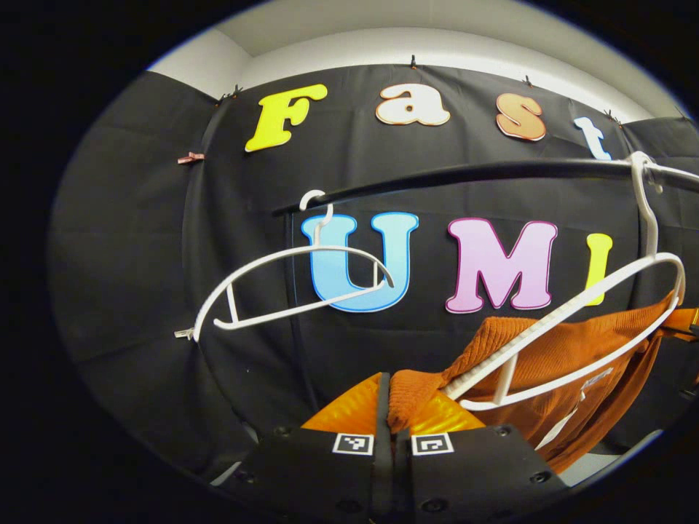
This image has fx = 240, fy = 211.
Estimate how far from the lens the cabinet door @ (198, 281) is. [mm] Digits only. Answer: No cabinet door visible
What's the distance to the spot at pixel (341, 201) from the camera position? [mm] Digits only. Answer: 310
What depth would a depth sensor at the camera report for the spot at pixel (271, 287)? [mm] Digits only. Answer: 704
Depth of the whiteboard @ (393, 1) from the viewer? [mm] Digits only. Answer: Not in this picture
